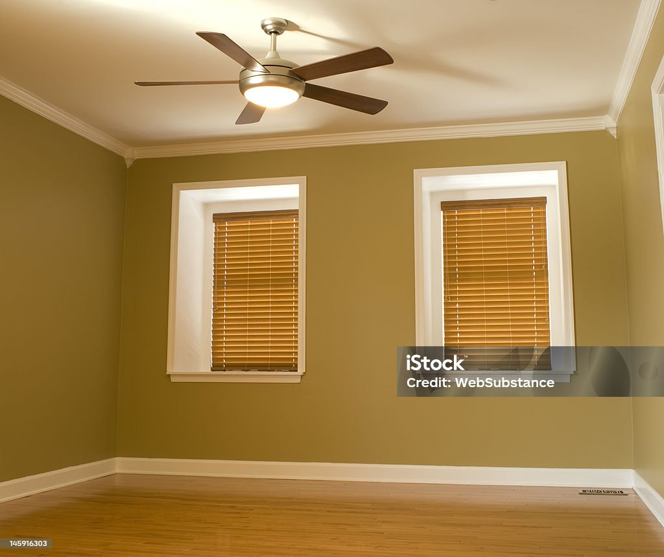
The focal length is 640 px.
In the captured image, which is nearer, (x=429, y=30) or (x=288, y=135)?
(x=429, y=30)

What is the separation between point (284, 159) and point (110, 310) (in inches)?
74.3

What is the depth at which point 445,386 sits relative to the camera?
484 centimetres

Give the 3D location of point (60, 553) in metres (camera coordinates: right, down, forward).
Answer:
(-1.30, 1.32, 3.07)

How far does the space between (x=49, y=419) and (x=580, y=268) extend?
12.9ft

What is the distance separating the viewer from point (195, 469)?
16.6ft

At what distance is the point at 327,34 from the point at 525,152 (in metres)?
2.03

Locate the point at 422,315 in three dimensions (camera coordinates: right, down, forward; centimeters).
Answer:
(69, 28, 486)

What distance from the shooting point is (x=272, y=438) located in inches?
197

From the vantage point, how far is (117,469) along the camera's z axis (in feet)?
17.0

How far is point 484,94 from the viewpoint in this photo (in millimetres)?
4363

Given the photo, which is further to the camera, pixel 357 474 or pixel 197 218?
pixel 197 218

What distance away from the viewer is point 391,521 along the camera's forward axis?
365 centimetres

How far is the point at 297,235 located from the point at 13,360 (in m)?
2.44

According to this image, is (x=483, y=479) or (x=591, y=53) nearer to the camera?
(x=591, y=53)

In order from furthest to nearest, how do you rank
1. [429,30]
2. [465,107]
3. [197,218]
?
[197,218], [465,107], [429,30]

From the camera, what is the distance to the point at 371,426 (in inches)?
191

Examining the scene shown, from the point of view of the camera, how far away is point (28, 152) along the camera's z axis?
4363 mm

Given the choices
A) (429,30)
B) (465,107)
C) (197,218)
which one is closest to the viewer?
(429,30)

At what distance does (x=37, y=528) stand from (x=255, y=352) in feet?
7.71

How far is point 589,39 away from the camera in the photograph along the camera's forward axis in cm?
361

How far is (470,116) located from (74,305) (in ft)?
10.7

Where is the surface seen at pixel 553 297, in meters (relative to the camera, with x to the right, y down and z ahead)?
(1.74, 0.15, 5.04)
